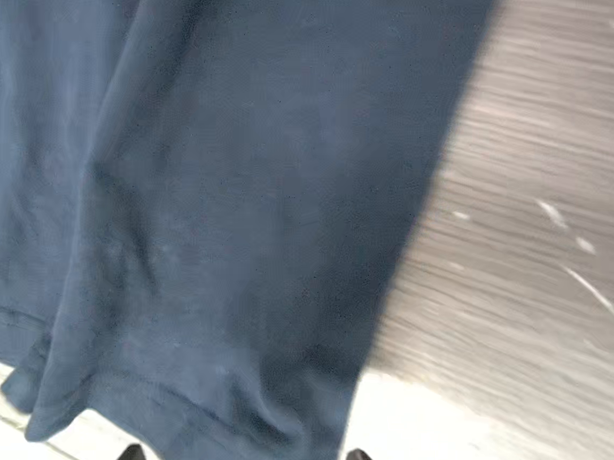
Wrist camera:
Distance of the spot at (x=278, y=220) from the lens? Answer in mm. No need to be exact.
~130 millimeters

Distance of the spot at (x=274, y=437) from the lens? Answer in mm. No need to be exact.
~139 millimeters

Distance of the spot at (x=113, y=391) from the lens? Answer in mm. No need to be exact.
~145 millimeters

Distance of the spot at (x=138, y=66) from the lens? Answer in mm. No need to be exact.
~122 millimeters

